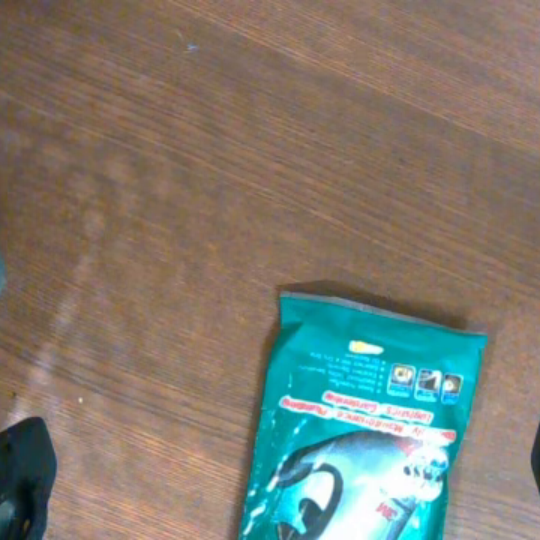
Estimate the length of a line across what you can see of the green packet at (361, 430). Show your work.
Physical span ≈ 13.0 cm
Edges: (261, 412), (458, 449)
Apparent span = √((458 − 261)² + (449 − 412)²) = 200 px
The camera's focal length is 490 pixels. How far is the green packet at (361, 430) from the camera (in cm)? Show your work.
Depth = focal length × physical span ÷ apparent span = 490 × 13.0 ÷ 200 = 31.9 cm
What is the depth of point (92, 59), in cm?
34.6
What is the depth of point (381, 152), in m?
0.351
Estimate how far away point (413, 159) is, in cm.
35.2
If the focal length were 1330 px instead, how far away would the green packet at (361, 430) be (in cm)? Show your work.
Depth = focal length × physical span ÷ apparent span = 1330 × 13.0 ÷ 200 = 86.5 cm
